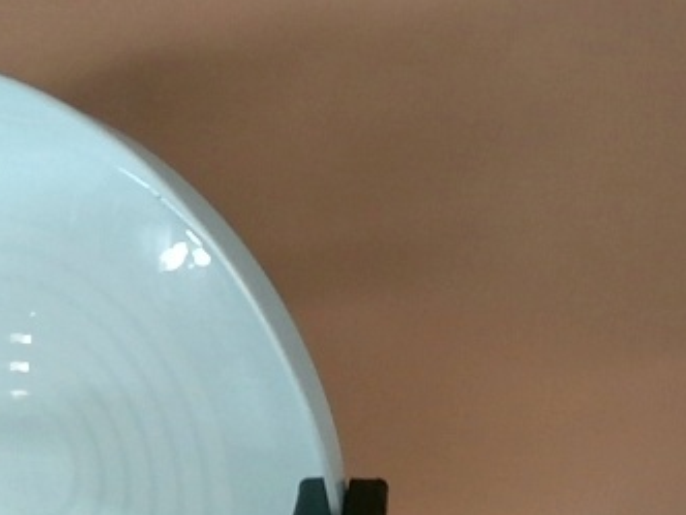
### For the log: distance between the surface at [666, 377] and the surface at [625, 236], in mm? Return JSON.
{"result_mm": 87}

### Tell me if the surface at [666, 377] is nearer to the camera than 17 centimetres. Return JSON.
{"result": false}

